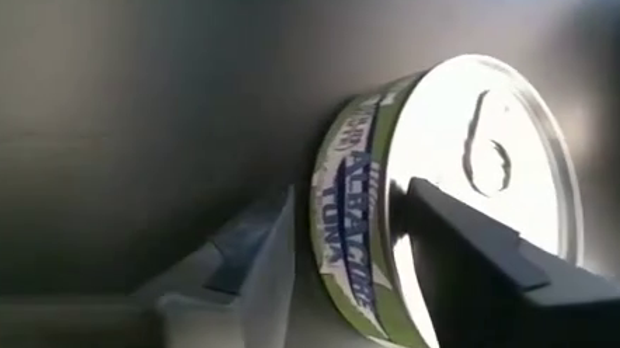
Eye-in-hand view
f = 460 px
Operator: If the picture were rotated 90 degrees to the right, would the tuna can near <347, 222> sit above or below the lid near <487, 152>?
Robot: Above
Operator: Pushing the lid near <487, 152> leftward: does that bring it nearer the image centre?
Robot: Yes
